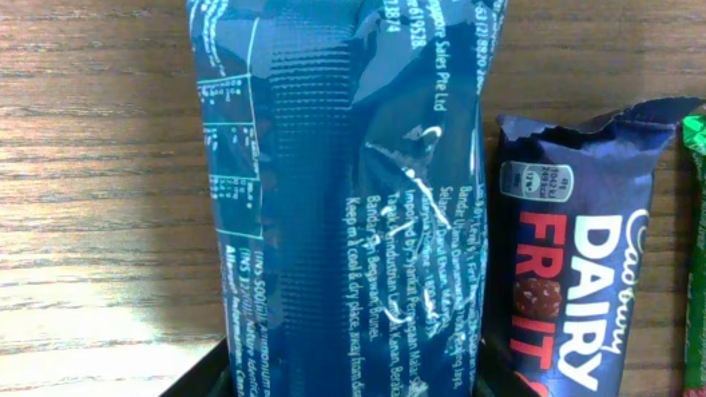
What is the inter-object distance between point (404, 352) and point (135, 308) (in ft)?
0.222

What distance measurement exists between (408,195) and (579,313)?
5.3cm

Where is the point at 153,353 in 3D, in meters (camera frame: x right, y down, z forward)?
(-0.048, 0.037, 0.102)

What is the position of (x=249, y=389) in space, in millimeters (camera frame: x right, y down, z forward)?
(-16, 30, 67)

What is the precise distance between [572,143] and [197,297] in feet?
0.284

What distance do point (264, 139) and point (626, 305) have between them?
0.082 m

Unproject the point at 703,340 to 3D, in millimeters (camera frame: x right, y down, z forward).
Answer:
(86, 35, 106)

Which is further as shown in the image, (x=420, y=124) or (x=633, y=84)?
(x=633, y=84)

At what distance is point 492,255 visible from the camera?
9.6cm

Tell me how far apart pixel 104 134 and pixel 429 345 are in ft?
0.255

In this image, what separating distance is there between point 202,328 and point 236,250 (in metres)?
0.048

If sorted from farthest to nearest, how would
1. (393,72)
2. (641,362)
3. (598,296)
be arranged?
1. (641,362)
2. (598,296)
3. (393,72)

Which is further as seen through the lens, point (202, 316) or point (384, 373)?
point (202, 316)

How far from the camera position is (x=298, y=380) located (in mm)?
63

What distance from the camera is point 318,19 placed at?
5.7 cm

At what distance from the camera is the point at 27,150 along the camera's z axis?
9.0 centimetres

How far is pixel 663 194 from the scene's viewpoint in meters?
0.106

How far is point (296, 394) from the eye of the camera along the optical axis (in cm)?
6.4

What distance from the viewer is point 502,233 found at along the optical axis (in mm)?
92

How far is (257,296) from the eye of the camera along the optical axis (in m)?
0.063

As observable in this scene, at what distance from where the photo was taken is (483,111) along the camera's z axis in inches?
3.85

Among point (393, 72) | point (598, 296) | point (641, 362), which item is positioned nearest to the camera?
point (393, 72)

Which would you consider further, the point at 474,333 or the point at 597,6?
the point at 597,6
